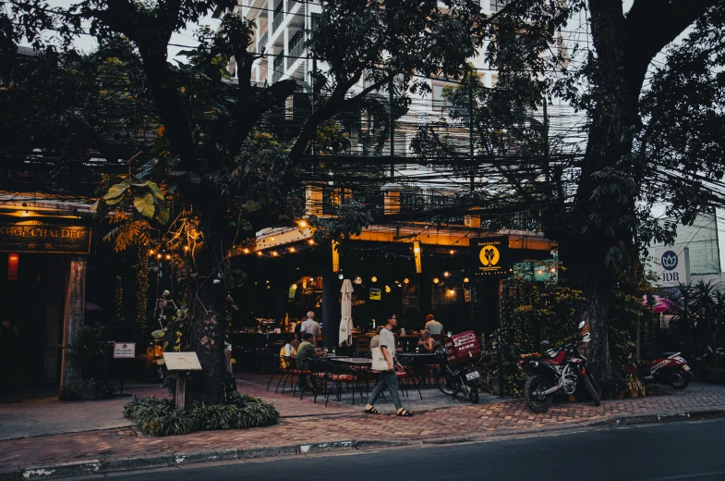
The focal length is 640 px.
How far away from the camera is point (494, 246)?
1461 cm

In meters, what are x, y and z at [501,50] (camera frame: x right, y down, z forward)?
(3.00, -4.08, 13.70)

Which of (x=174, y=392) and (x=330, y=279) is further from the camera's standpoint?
(x=330, y=279)

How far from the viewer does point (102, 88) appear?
11688 millimetres

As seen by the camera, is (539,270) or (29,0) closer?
(29,0)

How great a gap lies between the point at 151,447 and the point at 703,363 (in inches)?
616

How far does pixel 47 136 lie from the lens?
1190 centimetres

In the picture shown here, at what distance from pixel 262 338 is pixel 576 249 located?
11077 mm

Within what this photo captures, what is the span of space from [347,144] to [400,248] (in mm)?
7272

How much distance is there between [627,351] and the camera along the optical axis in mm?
14609

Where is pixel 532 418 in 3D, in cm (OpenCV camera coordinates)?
(309, 323, 1159)

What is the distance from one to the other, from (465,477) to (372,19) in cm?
694

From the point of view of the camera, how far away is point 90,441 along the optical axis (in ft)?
30.6

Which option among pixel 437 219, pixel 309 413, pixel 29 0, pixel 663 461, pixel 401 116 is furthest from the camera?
pixel 437 219

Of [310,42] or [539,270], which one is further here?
[539,270]

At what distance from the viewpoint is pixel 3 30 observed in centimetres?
1003

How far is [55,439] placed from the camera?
374 inches

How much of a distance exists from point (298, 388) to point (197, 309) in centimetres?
602

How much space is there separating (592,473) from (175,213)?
8.09 meters

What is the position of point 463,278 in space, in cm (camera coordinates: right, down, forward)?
(421, 160, 2667)

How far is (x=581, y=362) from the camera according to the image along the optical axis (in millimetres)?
12945

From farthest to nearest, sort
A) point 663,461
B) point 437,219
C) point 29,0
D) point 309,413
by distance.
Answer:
point 437,219, point 309,413, point 29,0, point 663,461

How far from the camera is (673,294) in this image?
69.8 ft
